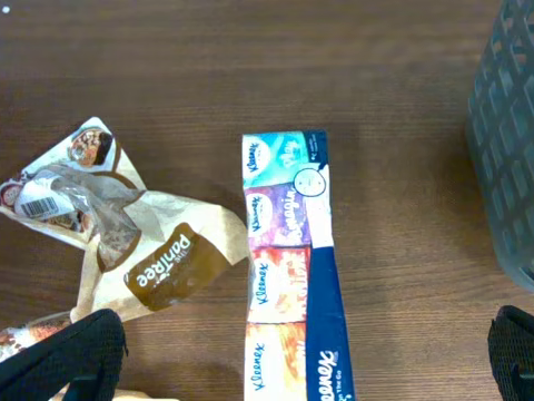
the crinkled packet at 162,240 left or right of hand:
Left
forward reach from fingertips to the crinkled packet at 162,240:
18 centimetres
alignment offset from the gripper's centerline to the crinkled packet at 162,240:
Left by 12 centimetres, then down by 8 centimetres
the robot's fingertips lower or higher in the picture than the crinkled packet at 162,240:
Lower
